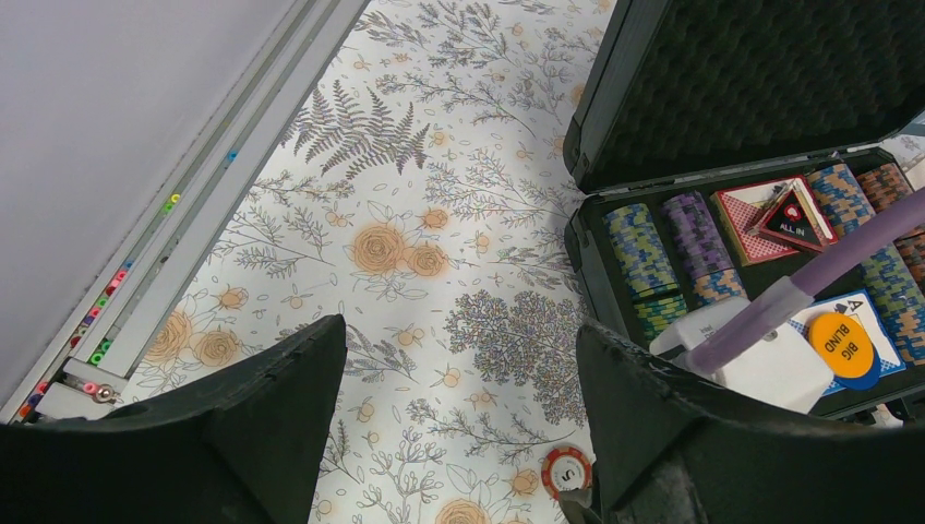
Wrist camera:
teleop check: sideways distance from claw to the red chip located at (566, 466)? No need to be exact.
Right 0.08 m

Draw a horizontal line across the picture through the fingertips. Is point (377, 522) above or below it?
Below

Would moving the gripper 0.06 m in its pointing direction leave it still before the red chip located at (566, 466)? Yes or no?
No

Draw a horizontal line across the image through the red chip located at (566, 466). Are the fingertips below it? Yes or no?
No

